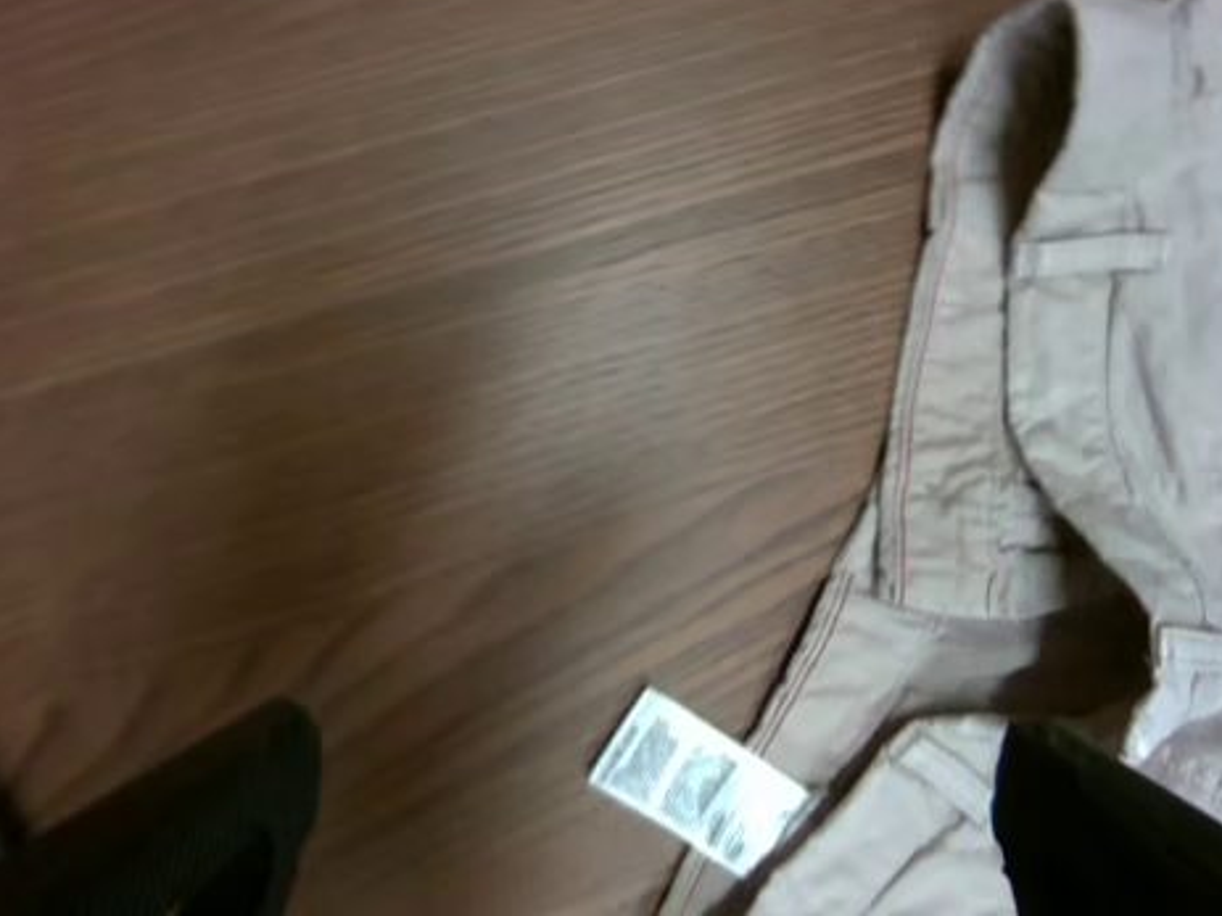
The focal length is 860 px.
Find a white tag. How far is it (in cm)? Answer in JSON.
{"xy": [674, 769], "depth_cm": 29.1}
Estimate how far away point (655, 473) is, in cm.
28.4
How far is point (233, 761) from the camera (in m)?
0.077
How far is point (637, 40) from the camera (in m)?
0.275
